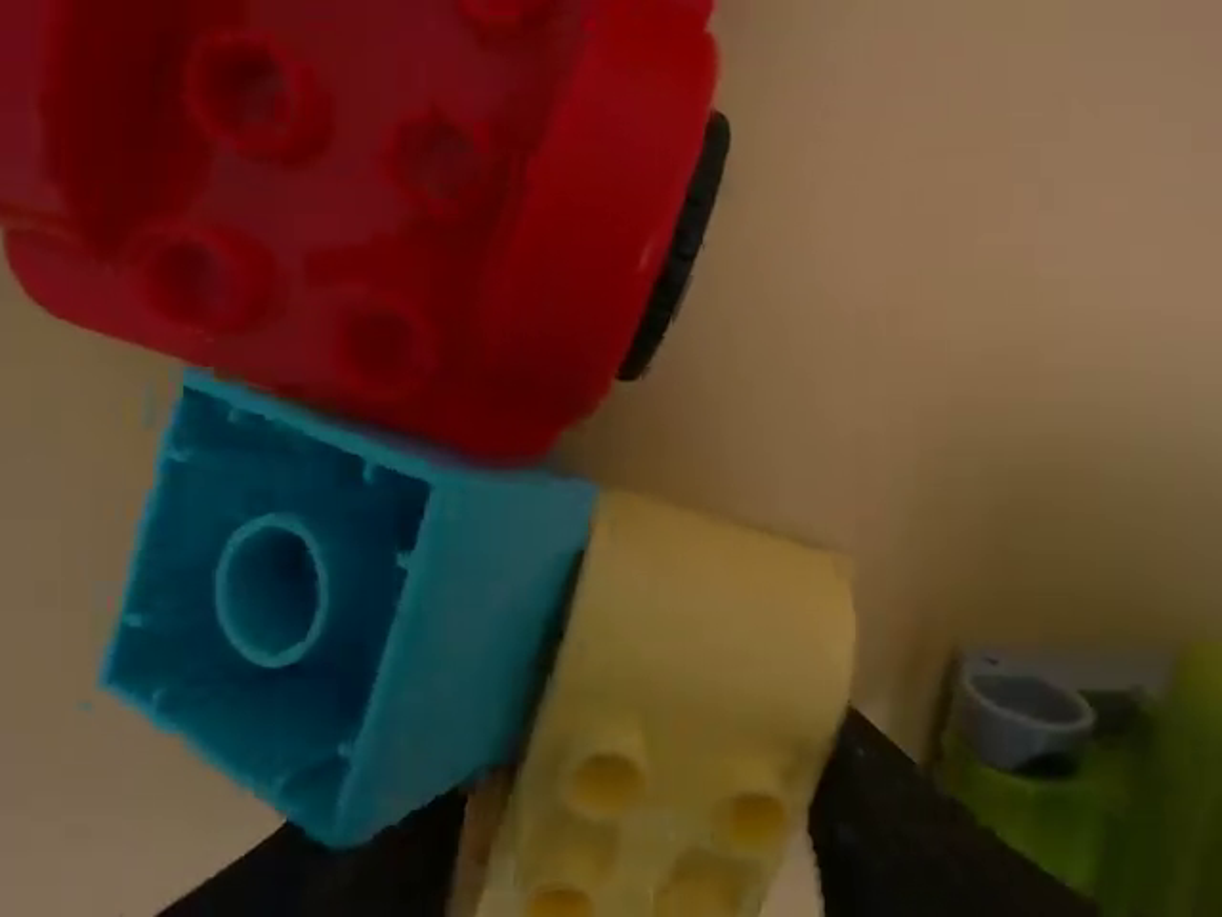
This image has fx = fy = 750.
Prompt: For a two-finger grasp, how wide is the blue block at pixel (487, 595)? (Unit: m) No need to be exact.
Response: 0.04 m.

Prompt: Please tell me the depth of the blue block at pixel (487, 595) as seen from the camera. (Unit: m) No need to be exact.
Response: 0.06 m.

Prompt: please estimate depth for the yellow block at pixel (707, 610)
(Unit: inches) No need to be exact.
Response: 3 in.

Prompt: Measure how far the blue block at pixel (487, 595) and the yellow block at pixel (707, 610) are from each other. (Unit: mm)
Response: 22 mm.

